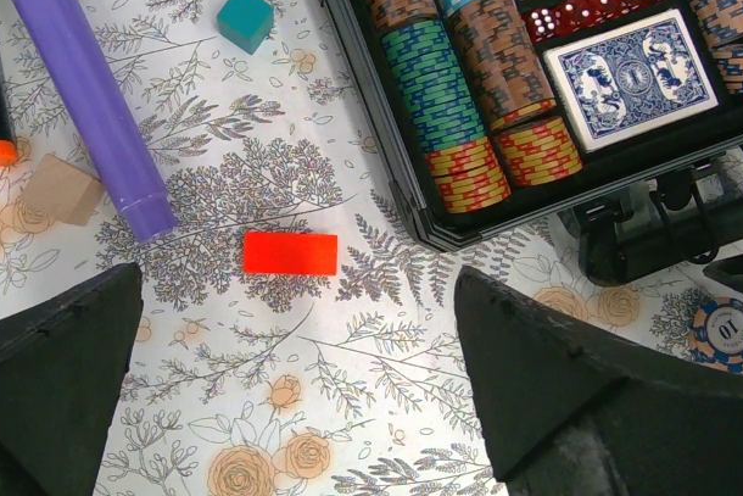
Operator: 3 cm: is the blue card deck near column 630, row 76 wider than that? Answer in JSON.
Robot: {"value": true}
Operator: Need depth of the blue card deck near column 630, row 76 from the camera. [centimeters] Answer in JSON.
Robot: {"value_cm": 31.3}
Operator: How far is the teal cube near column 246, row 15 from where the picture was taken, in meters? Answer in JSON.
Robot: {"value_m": 0.309}
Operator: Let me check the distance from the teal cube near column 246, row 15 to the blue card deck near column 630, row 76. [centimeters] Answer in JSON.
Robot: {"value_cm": 23.3}
